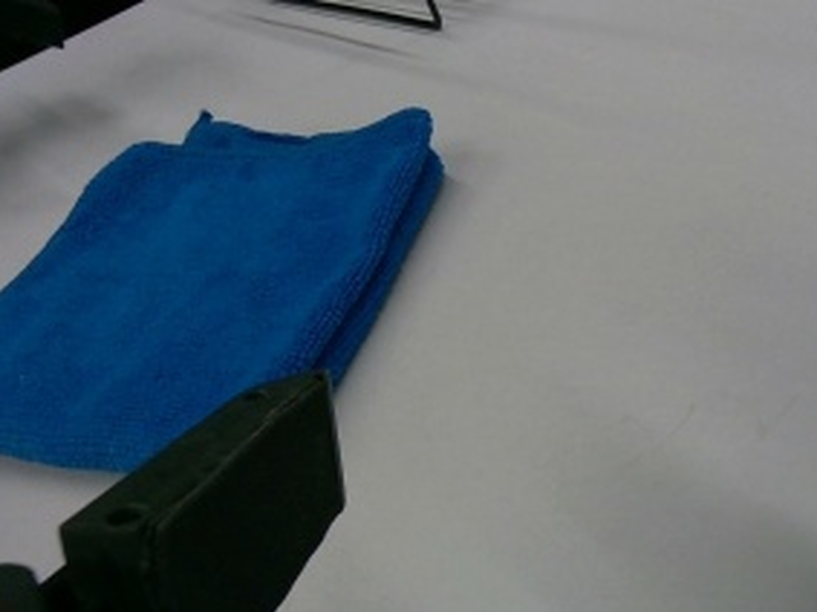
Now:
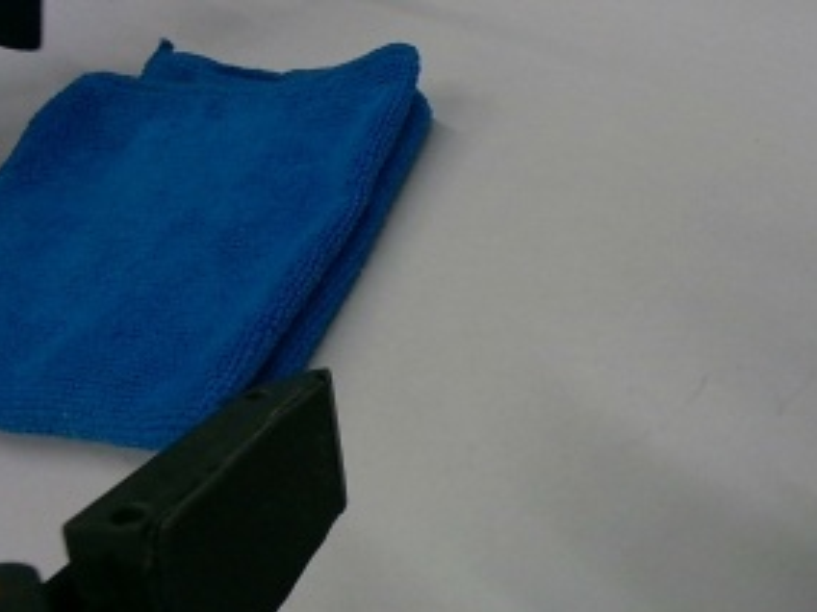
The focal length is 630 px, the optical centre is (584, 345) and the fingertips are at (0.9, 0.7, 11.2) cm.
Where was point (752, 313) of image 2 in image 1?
[737, 344]
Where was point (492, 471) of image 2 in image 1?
[493, 496]
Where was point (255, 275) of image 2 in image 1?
[282, 321]
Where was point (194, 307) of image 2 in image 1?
[228, 350]
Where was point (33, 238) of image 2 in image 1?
[85, 292]
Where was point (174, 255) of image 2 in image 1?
[210, 304]
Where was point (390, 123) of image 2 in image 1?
[405, 180]
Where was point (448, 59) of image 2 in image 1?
[461, 120]
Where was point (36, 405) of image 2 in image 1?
[85, 442]
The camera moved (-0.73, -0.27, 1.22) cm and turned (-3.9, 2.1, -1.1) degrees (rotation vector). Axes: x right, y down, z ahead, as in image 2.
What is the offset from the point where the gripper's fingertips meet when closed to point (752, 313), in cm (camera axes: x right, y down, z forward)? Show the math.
Same point in image 1: (737, 344)
Lens distortion: small
With the camera's turn undone = (737, 344) rotated by (3.9, -2.1, 1.1) degrees = (713, 304)
Shift in x = 713 - 752 = -39 px
Pixels from centre = 713 - 584 = 129 px
Depth = (focal length * move right - pixels from centre * move ahead) / shift = (630 * (-0.73) - 129 * 1.22) / (-39) = (-459.9 - 157.38) / (-39) = -617.28 / (-39) = 15.8 cm
Right of the camera = (x - centre x) * depth / focal length = (752 - 584) * 15.8 / 630 = 4.2 cm
Down from the camera = (y - centre y) * depth / focal length = (313 - 345) * 15.8 / 630 = -0.8 cm
Offset = (right, down, depth) - fingertips = (4.2, -0.8, 15.8) - (0.9, 0.7, 11.2) = (3.3, -1.5, 4.6) cm
If I closed now, would that point be between the fingertips? no
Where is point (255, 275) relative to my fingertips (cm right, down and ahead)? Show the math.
Same point in image 1: (282, 321)
Lens distortion: small
With the camera's turn undone = (282, 321) rotated by (3.9, -2.1, 1.1) degrees = (252, 271)
Shift in y = 271 - 275 = -4 px, too small to triangulate
Depth by eye ≈ 18.6 cm
Right of the camera = (x - centre x) * depth / focal length = (255 - 584) * 18.6 / 630 = -9.7 cm
Down from the camera = (y - centre y) * depth / focal length = (275 - 345) * 18.6 / 630 = -2.1 cm
Offset = (right, down, depth) - fingertips = (-9.7, -2.1, 18.6) - (0.9, 0.7, 11.2) = (-10.6, -2.8, 7.4) cm
If I closed now, would that point be between the fingertips? no
